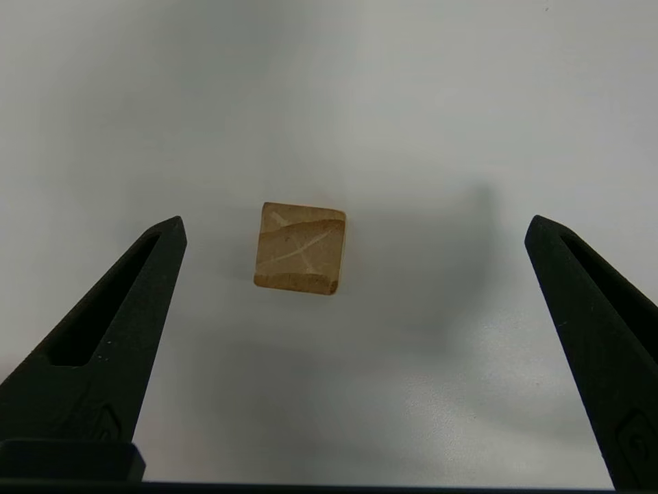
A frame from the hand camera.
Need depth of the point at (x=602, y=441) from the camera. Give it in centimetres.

8.4 cm

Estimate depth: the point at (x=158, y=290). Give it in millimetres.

98 mm

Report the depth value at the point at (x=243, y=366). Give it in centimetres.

16.1 cm

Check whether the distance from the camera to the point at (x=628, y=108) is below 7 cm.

nope

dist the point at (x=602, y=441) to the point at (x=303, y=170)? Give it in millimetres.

118 mm

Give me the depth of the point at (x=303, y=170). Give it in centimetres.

16.2 cm

